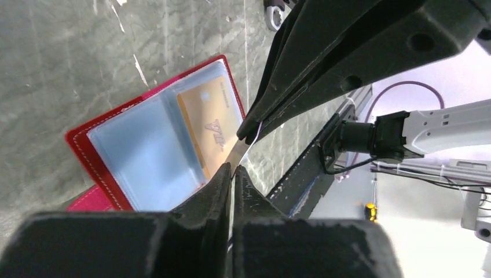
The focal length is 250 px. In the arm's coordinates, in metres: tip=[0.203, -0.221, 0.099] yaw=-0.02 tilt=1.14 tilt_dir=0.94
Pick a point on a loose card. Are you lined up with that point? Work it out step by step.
Loose card: pixel (238, 152)
Going straight down, the gripper lands at: (160, 158)
Error right in the picture: about 0.012 m
Error up in the picture: about 0.009 m
Picture right, in the arm's axes = (cos(yaw), sin(yaw)) = (cos(-0.02), sin(-0.02)) = (1.000, -0.020)
Picture up, in the arm's axes = (-sin(yaw), cos(yaw)) = (0.020, 1.000)
Move = error right * picture right + error up * picture up = 0.012 * (1.000, -0.020) + 0.009 * (0.020, 1.000) = (0.012, 0.009) m
Goal = tip + move = (0.203, -0.221) + (0.012, 0.009) = (0.215, -0.212) m
Length of the move = sqrt(0.012^2 + 0.009^2) = 0.015 m
Lined up (within 0.02 m)? 0.015 < 0.02, so yes
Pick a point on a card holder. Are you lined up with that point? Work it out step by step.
Card holder: pixel (145, 157)
Going straight down, the gripper lands at: (160, 158)
Error right in the picture: about -0.013 m
Error up in the picture: about 0.003 m
Picture right, in the arm's axes = (cos(yaw), sin(yaw)) = (cos(-0.02), sin(-0.02)) = (1.000, -0.020)
Picture up, in the arm's axes = (-sin(yaw), cos(yaw)) = (0.020, 1.000)
Move = error right * picture right + error up * picture up = -0.013 * (1.000, -0.020) + 0.003 * (0.020, 1.000) = (-0.013, 0.003) m
Goal = tip + move = (0.203, -0.221) + (-0.013, 0.003) = (0.190, -0.218) m
Length of the move = sqrt((-0.013)^2 + 0.003^2) = 0.013 m
Lined up (within 0.02 m)? 0.013 < 0.02, so yes
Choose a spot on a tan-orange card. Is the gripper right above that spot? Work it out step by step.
Tan-orange card: pixel (209, 119)
Going straight down, the gripper lands at: (160, 158)
Error right in the picture: about 0.044 m
Error up in the picture: about 0.033 m
Picture right, in the arm's axes = (cos(yaw), sin(yaw)) = (cos(-0.02), sin(-0.02)) = (1.000, -0.020)
Picture up, in the arm's axes = (-sin(yaw), cos(yaw)) = (0.020, 1.000)
Move = error right * picture right + error up * picture up = 0.044 * (1.000, -0.020) + 0.033 * (0.020, 1.000) = (0.045, 0.032) m
Goal = tip + move = (0.203, -0.221) + (0.045, 0.032) = (0.248, -0.189) m
Length of the move = sqrt(0.045^2 + 0.032^2) = 0.055 m
Lined up (within 0.02 m)? 0.055 >= 0.02, so no
